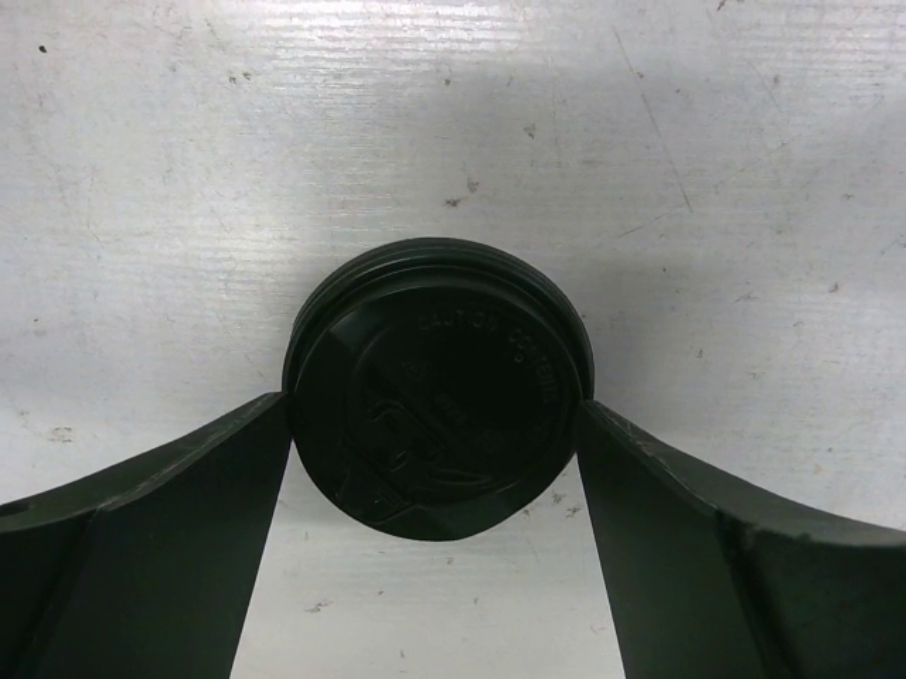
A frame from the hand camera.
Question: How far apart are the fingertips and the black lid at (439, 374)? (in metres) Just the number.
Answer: 0.011

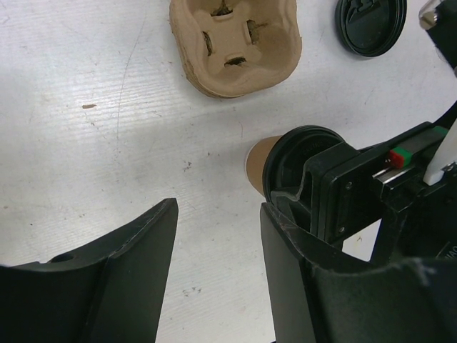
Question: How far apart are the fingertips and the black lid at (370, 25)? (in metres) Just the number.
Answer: 0.320

